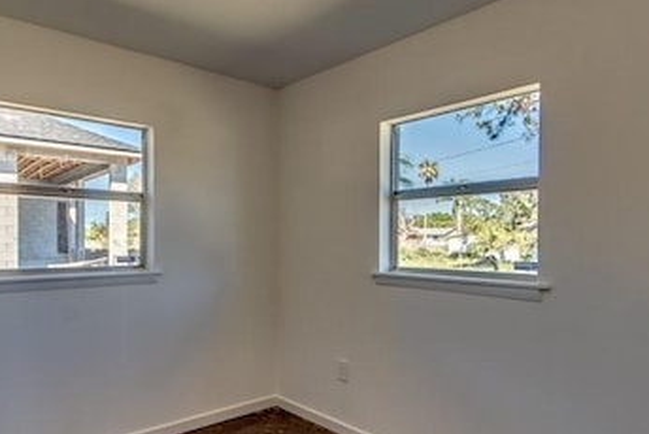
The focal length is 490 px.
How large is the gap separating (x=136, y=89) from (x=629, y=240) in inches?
97.4

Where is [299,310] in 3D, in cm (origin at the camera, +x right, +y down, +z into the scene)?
(-18, 64, 322)

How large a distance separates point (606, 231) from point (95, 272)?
2400 mm

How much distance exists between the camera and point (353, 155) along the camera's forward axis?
2906 mm

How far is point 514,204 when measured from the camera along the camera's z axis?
2.29 metres

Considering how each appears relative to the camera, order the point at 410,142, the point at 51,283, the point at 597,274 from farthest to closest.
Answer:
the point at 410,142
the point at 51,283
the point at 597,274

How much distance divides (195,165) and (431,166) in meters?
1.40

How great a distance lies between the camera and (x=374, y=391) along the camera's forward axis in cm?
271

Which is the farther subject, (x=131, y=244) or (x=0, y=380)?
(x=131, y=244)

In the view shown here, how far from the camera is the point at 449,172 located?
2561mm

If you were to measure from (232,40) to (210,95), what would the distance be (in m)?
0.54

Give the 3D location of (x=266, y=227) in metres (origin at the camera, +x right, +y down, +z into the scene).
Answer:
(-0.41, 0.08, 3.35)

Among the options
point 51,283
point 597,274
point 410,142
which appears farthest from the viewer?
point 410,142

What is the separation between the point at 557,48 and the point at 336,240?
1483 mm

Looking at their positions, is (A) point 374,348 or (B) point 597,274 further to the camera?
(A) point 374,348

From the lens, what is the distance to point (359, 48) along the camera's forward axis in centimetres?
278

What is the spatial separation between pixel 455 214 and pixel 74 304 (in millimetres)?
2033

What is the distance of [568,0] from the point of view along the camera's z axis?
82.5 inches

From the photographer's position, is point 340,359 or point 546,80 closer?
point 546,80

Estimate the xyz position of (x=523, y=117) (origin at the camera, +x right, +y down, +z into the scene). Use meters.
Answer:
(0.87, -0.43, 2.29)

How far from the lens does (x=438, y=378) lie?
2.44 metres

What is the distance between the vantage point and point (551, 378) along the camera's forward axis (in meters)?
2.06

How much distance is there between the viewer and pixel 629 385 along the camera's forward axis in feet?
6.10
